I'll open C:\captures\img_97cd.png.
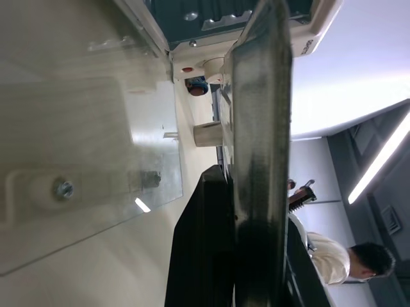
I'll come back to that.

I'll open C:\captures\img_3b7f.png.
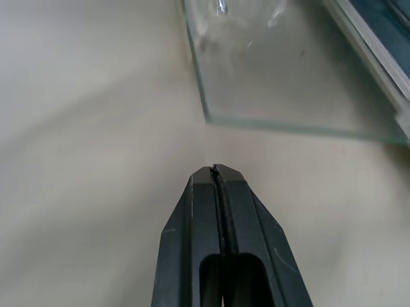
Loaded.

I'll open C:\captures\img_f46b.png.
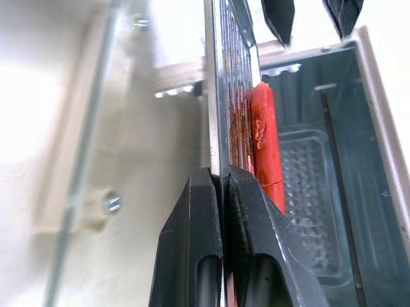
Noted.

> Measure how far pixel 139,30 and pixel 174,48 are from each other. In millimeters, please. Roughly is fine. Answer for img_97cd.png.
70 millimeters
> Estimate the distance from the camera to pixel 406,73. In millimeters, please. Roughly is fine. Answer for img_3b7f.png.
147 millimeters
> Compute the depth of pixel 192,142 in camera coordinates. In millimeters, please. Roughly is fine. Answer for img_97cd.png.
411 millimeters
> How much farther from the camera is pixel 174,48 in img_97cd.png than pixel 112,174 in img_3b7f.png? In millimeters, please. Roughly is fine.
166 millimeters
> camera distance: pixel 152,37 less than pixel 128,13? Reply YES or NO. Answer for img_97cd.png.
NO
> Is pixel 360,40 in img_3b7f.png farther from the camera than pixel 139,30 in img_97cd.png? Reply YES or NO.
NO
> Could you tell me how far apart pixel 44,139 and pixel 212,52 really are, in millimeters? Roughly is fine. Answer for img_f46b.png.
104 millimeters
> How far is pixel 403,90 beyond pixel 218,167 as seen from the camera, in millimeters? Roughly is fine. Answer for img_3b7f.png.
55 millimeters
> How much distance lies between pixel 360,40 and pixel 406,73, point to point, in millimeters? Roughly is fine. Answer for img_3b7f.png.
35 millimeters
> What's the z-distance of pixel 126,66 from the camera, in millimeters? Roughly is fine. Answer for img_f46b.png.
220 millimeters
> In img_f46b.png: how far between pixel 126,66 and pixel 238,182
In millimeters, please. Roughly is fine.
185 millimeters
